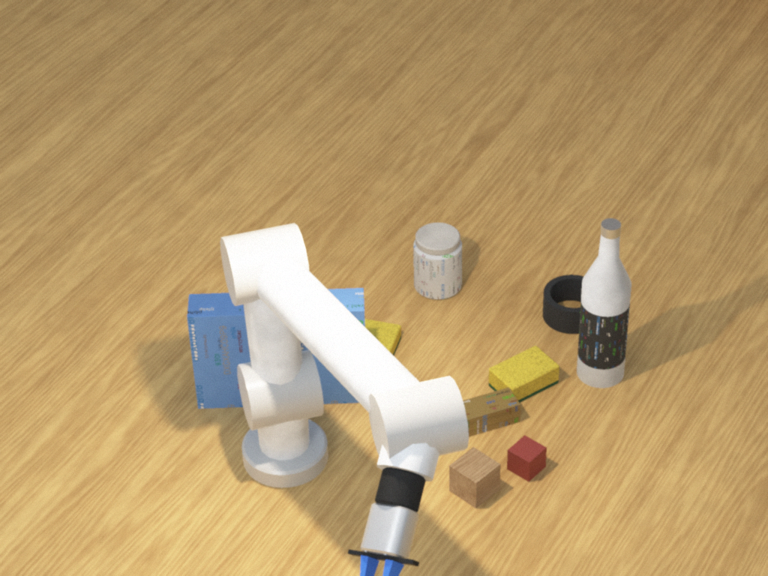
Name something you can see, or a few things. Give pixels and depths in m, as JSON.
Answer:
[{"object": "cube", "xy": [474, 477], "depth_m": 2.633}]

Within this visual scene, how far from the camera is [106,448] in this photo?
9.102 feet

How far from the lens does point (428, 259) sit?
9.765ft

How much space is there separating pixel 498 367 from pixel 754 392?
0.410 metres

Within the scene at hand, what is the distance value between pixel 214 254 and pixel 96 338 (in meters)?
0.286

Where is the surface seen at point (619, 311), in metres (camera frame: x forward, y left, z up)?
(2.761, -0.365, -0.037)

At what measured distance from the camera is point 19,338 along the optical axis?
2.982m

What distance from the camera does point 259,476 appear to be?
106.12 inches

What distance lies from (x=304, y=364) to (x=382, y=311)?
410 mm

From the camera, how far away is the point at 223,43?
3.690m

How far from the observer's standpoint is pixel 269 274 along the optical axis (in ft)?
8.184

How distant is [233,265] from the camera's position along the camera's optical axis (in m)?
2.496

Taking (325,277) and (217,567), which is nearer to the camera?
(217,567)

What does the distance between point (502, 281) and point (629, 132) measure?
51.7cm

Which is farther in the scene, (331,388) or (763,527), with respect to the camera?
(331,388)

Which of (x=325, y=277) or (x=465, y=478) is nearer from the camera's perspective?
(x=465, y=478)

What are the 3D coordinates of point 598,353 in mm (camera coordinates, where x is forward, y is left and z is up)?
(2811, -337, -103)

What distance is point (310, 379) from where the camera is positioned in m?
2.617
